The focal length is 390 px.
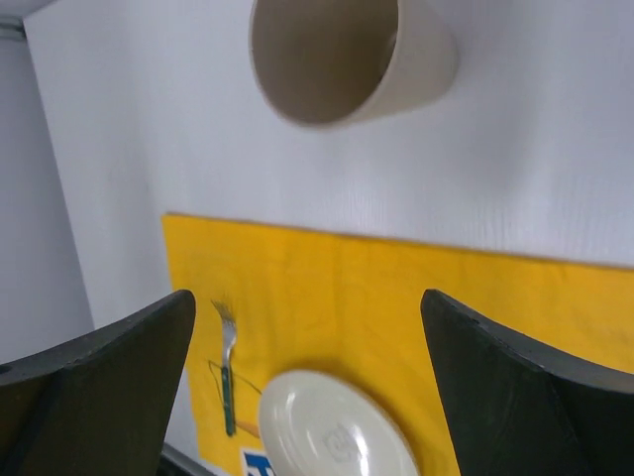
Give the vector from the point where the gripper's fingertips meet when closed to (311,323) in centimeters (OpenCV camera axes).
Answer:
(-0.2, 6.3, 24.6)

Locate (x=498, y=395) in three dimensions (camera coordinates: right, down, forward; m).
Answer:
(0.042, 0.035, 0.088)

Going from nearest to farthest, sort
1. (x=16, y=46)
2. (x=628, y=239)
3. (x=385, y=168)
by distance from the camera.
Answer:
(x=628, y=239) < (x=385, y=168) < (x=16, y=46)

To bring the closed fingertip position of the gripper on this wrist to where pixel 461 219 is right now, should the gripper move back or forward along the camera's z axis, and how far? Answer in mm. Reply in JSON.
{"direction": "forward", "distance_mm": 136}

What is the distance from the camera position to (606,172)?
23.0 centimetres

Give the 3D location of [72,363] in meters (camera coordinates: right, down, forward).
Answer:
(-0.049, 0.025, 0.078)

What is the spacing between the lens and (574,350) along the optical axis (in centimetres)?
26.3

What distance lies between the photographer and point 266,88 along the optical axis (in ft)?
0.639

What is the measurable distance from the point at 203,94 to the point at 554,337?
38.5 centimetres

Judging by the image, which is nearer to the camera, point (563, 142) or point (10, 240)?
point (563, 142)

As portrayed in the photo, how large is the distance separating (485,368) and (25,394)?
95mm

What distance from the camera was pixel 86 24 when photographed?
49.4 cm

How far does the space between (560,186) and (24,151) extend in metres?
0.801

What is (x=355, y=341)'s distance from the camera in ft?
1.210

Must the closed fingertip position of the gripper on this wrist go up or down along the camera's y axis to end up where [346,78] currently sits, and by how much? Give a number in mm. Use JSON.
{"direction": "up", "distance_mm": 124}

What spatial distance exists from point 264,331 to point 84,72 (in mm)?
430

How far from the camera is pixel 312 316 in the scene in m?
0.392

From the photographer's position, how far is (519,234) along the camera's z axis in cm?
26.5

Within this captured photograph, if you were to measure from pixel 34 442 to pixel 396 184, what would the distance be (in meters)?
0.279

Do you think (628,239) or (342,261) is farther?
(342,261)

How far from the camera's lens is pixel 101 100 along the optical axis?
20.42 inches

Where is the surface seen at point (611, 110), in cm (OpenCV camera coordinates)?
(17.0, -7.6, 22.2)

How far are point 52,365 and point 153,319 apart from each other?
34 millimetres

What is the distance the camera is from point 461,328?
0.362 feet

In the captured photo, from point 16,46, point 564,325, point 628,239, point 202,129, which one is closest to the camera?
point 628,239

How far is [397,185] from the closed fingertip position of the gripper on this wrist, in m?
0.183

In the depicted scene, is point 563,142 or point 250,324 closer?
point 563,142
